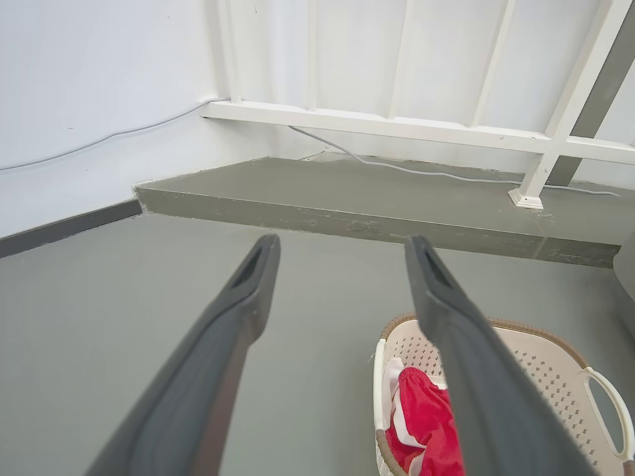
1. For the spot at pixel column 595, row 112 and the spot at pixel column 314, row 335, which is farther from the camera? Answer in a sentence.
The spot at pixel column 595, row 112 is deeper.
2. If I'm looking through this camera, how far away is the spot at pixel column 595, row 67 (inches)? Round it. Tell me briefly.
Close to 25 in.
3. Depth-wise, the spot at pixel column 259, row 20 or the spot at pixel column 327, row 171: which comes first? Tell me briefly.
The spot at pixel column 259, row 20, I think.
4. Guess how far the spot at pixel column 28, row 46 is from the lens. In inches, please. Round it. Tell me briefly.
Approximately 23 in.
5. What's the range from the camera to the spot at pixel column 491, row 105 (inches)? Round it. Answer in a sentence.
I'd say 36 in.
